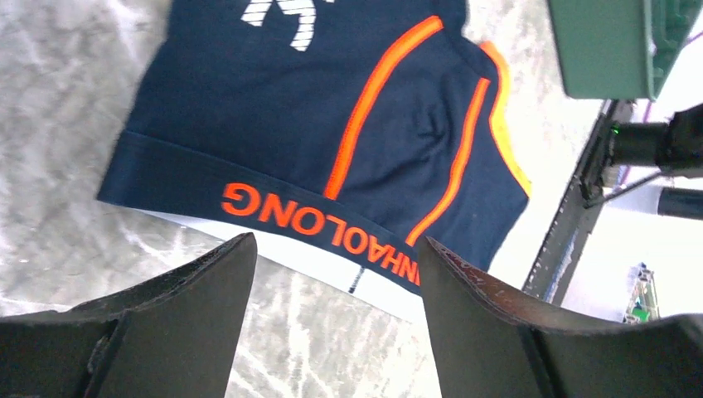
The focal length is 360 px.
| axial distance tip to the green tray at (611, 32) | 0.267 m. |
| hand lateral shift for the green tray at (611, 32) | 0.257 m to the right. |
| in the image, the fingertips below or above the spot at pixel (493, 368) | Above. |
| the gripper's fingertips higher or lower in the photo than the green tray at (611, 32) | Lower. |
